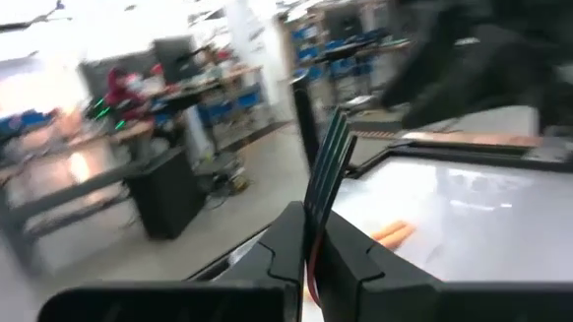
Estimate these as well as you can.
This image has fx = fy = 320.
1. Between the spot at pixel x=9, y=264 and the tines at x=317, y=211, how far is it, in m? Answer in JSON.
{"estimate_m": 3.624}
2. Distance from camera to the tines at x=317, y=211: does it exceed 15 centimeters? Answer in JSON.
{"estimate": false}
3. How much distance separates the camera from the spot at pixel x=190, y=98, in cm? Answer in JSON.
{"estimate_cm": 329.8}
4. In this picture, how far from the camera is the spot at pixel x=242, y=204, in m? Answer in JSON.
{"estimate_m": 2.787}
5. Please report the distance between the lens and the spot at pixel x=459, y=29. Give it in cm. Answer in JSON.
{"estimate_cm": 22.7}
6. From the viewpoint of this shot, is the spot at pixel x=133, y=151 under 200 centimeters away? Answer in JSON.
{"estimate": false}
